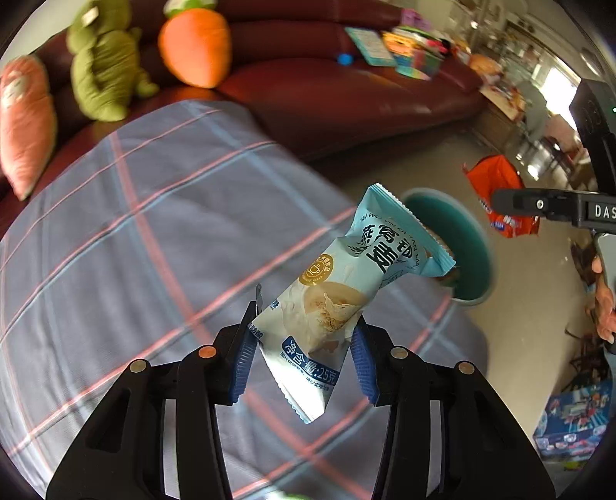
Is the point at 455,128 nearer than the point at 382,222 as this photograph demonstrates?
No

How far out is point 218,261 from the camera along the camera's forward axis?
0.213m

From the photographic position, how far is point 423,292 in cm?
21.7

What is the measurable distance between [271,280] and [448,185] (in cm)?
126.3

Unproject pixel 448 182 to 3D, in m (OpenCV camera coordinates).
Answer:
(0.820, -0.376, 1.090)

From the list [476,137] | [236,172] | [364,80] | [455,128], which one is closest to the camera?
[236,172]

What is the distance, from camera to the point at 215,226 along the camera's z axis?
0.232 metres

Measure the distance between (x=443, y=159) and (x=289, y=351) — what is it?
1562 millimetres

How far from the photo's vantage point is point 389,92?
0.651 m

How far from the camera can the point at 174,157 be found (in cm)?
28.4

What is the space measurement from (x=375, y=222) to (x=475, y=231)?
0.405 m

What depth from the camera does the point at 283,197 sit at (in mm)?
259

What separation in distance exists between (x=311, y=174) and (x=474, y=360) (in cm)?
29.0

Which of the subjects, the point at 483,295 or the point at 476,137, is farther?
the point at 476,137

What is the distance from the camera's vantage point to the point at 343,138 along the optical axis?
57.3cm

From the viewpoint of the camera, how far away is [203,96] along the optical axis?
0.545m

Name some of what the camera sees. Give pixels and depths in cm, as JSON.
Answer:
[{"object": "dark red sofa", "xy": [347, 89], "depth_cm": 59.7}, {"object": "table", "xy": [127, 215], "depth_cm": 22.9}, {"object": "pale blue snack wrapper", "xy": [347, 292], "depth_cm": 9.0}]

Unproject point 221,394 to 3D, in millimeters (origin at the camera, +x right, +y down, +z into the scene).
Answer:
(-24, 44, 60)
